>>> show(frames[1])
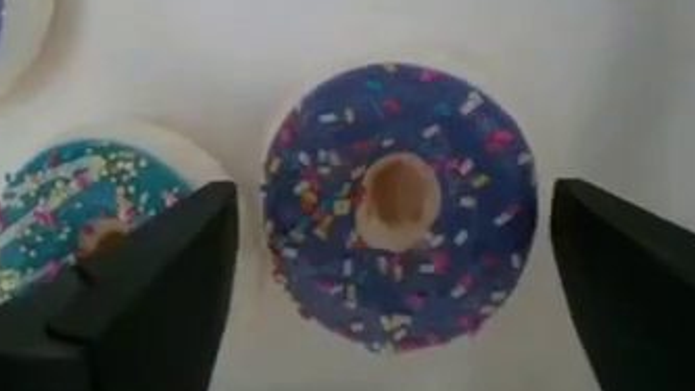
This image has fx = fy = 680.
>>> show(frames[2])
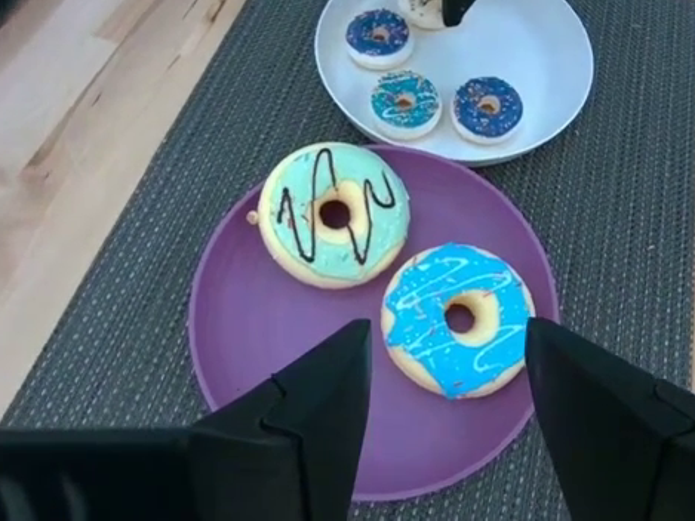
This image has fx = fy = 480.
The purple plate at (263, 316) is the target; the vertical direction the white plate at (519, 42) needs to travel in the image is down.
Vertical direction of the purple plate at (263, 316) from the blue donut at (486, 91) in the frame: down
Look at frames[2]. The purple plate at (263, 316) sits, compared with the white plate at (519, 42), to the left in the photo.
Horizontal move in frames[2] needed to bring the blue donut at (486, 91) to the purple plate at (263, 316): left.
